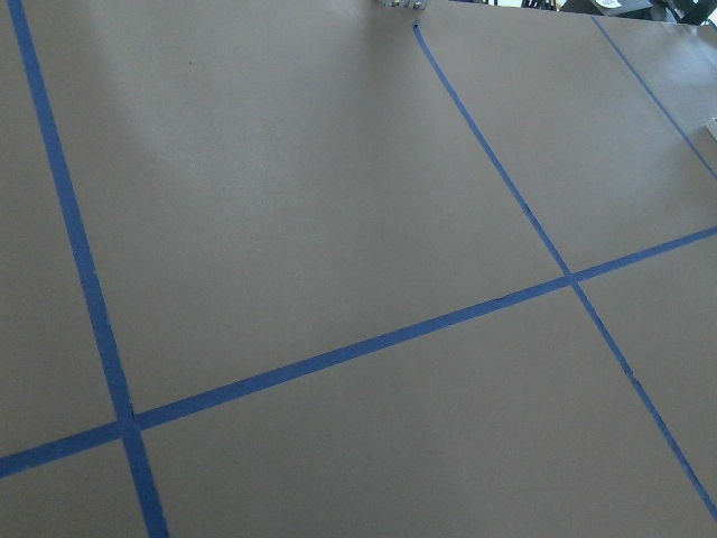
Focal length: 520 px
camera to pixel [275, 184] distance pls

About 41.5cm from the camera.

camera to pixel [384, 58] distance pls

About 55.7cm from the camera.

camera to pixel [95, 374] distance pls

About 29.7cm from the camera.

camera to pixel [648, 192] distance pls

About 63.3cm from the camera.

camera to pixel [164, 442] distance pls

About 29.4cm from the camera.

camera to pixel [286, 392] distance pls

About 33.5cm from the camera.

